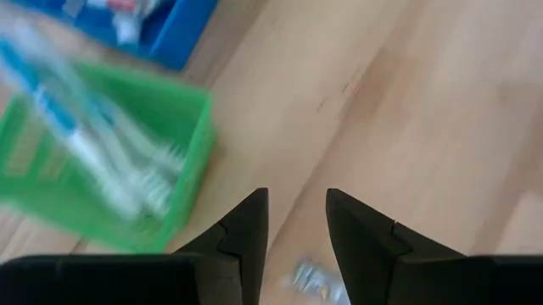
**Question:** Is the claw left of the blue bin at 174,25? Answer yes or no.
**Answer:** no

**Question:** Seen from the wrist camera, is moving the blue bin at 174,25 toward the green bin at 46,187 a move to the right or to the left?
**Answer:** left

**Question:** As seen in the frame, should the green bin at 46,187 be carried up or down to reach the blue bin at 174,25?
**Answer:** up

**Question:** After a forward step of 0.064 metres, would the gripper's fingertips sit short of the blue bin at 174,25? Answer yes or no.
**Answer:** yes

